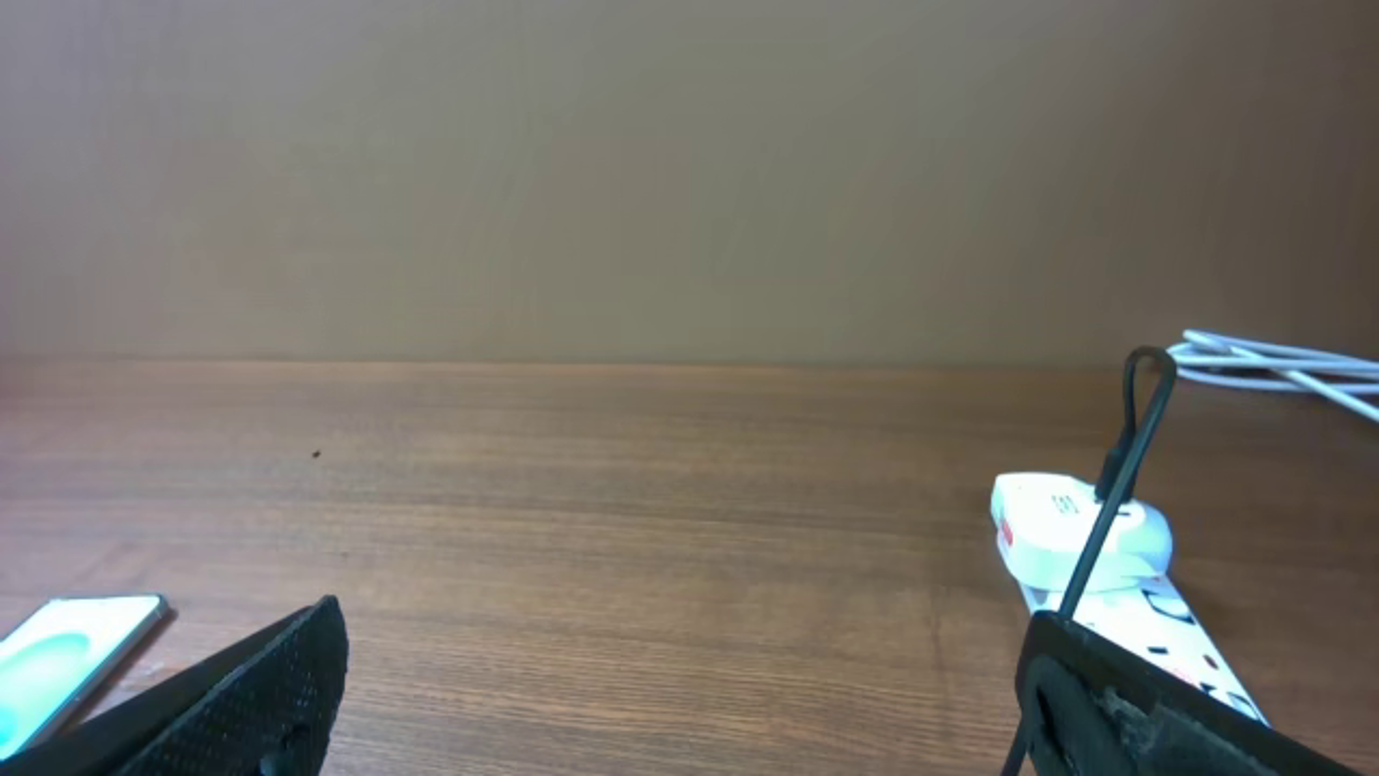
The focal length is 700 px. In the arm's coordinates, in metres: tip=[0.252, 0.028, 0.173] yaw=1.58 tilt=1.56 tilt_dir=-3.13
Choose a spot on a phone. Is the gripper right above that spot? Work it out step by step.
Phone: pixel (74, 639)
Going straight down, the gripper lands: below the image
Gap right in the image ≈ -0.313 m
Gap up in the image ≈ 0.186 m
Image right, in the arm's axes = (cos(yaw), sin(yaw)) = (cos(1.58), sin(1.58)) = (-0.009, 1.000)
Image up, in the arm's axes = (-sin(yaw), cos(yaw)) = (-1.000, -0.009)
Move = gap right × image right + gap up × image up = -0.313 × (-0.009, 1.000) + 0.186 × (-1.000, -0.009) = (-0.183, -0.315) m
New position = tip + move = (0.252, 0.028) + (-0.183, -0.315) = (0.069, -0.287) m
Distance to move = √((-0.183)² + (-0.315)²) = 0.364 m
Lined up (within 0.02 m)? 0.364 ≥ 0.02, so no
